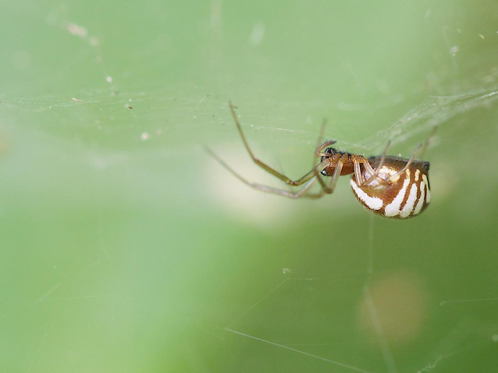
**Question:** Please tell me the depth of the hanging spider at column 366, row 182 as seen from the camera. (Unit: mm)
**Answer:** About 27 mm

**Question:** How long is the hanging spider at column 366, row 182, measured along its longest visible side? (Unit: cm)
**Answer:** About 1.1 cm

